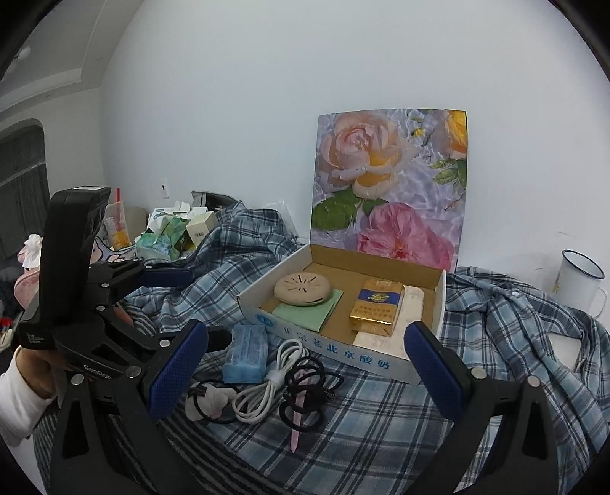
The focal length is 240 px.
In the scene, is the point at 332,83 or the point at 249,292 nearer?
the point at 249,292

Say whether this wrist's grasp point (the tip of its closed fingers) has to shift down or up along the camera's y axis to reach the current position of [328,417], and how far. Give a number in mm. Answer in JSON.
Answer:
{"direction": "down", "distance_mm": 109}

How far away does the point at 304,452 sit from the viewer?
0.459ft

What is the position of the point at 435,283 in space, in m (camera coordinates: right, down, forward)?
(0.195, 0.044, 0.310)

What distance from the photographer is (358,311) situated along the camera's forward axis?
0.845ft

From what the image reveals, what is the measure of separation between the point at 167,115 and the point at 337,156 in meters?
0.81

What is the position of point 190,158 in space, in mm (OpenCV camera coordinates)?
(-414, -346, 728)

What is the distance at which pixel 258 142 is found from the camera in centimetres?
54.6

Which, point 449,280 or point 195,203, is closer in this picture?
point 449,280

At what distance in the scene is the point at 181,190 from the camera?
82.6cm

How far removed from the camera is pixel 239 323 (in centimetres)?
28.9

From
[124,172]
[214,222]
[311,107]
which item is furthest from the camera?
[124,172]

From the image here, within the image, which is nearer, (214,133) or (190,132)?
(214,133)

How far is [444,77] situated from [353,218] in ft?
1.08

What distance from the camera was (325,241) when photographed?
465mm

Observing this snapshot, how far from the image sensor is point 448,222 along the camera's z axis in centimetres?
31.9

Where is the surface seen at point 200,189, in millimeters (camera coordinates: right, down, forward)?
(-370, -228, 753)

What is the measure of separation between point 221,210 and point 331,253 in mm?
356

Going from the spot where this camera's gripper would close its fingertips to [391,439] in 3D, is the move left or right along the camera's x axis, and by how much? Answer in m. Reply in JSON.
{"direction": "right", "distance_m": 0.071}

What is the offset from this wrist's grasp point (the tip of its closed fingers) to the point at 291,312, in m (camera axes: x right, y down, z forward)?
(-0.018, 0.038, 0.167)

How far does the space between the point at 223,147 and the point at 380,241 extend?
1.720ft

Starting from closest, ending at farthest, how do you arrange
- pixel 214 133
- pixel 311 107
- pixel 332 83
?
pixel 332 83 → pixel 311 107 → pixel 214 133

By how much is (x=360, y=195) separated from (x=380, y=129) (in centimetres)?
13.0

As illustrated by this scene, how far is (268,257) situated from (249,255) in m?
0.05

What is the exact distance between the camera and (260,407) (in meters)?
0.16

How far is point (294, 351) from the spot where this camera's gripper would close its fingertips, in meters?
0.13

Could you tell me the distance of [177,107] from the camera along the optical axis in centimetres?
67.6
